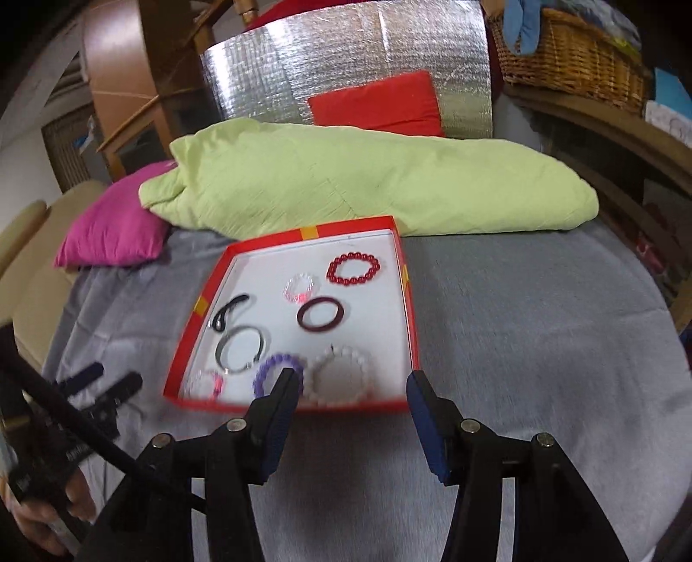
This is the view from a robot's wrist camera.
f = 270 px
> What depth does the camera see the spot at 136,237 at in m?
It's about 0.428m away.
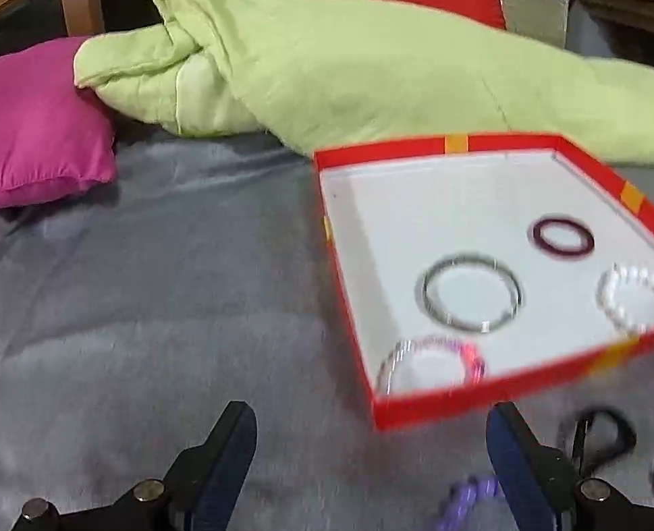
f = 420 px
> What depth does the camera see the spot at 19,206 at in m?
It's about 0.411m away.
